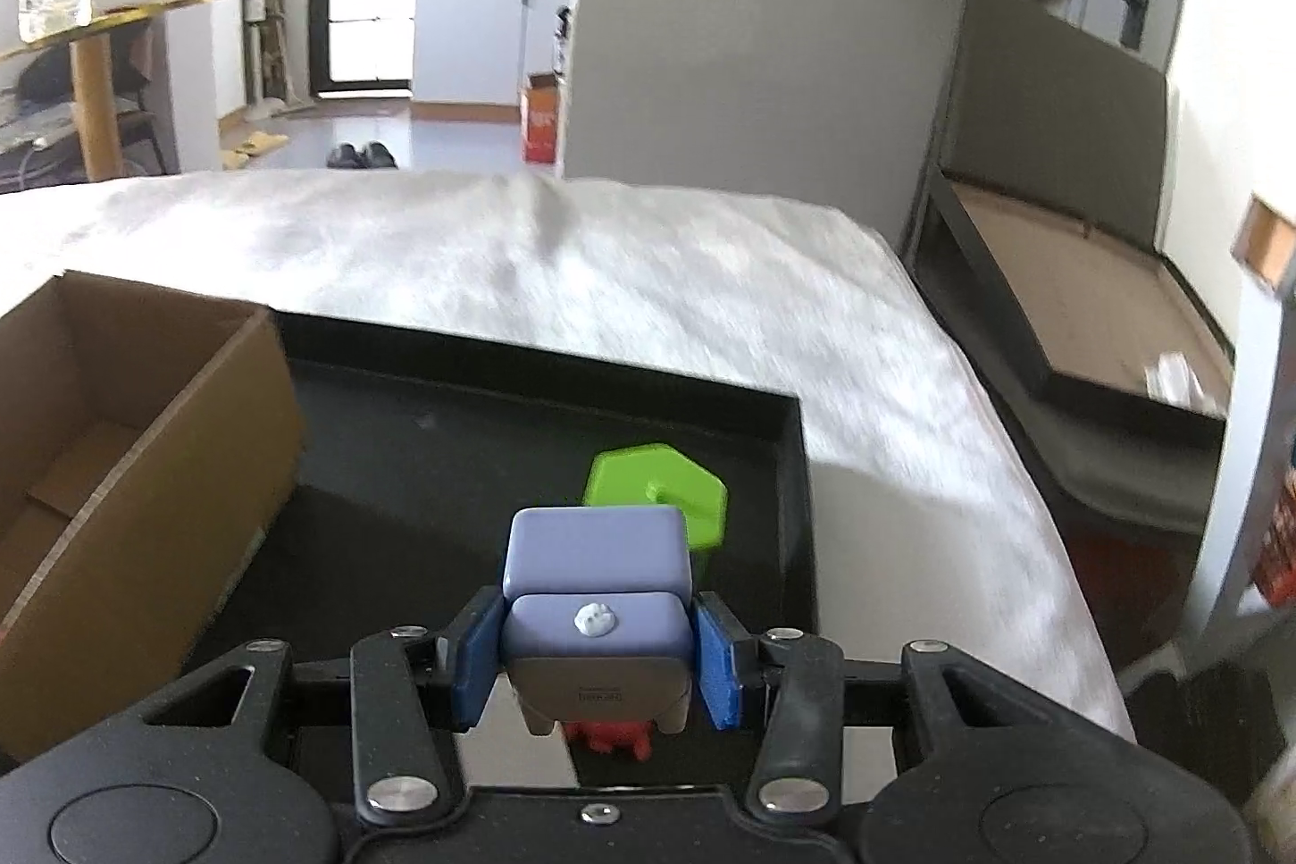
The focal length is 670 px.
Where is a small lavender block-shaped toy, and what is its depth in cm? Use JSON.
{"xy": [597, 582], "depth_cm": 12.3}
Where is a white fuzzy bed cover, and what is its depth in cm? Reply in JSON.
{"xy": [582, 274], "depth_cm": 47.9}
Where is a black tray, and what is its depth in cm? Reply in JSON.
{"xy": [439, 462], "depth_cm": 30.1}
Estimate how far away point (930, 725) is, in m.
0.066
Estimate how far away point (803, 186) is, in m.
1.431
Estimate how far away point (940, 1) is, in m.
1.092
